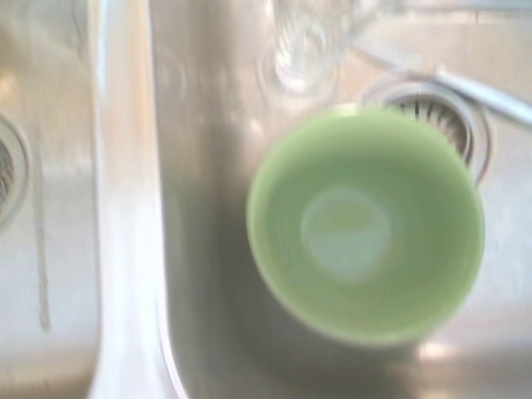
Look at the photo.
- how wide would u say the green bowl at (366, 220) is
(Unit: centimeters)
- 15.3cm
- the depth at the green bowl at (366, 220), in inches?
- 15.7in
